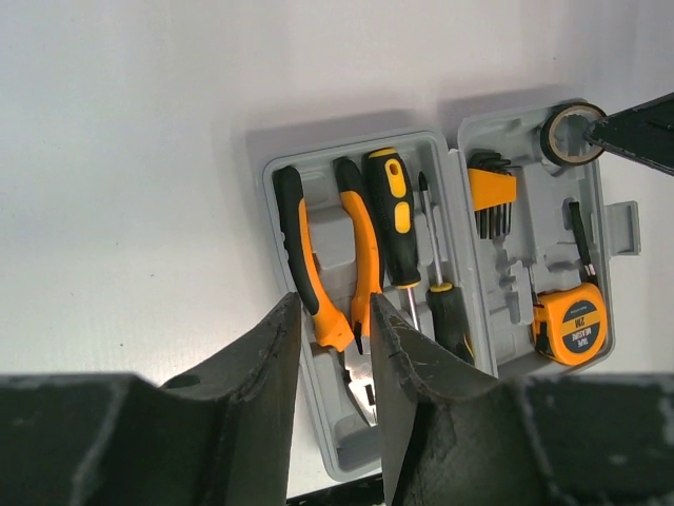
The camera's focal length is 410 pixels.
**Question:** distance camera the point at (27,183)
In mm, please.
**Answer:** 197mm

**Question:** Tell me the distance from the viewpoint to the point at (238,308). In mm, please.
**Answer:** 238mm

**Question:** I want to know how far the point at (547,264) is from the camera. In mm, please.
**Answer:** 306mm

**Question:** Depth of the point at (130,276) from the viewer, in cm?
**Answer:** 21.6cm

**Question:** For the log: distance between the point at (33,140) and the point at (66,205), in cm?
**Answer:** 3.3cm

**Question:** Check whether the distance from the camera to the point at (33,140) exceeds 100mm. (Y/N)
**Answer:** Y

